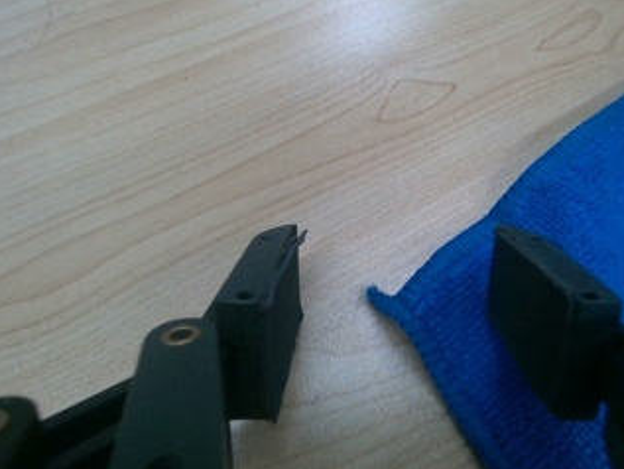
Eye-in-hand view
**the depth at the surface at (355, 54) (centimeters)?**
14.9

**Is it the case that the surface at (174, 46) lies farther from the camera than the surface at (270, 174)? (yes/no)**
yes

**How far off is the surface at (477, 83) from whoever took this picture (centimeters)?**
14.1

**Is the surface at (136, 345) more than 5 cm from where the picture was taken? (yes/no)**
yes

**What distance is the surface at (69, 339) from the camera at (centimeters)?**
10.9

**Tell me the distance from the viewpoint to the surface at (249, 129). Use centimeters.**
13.5

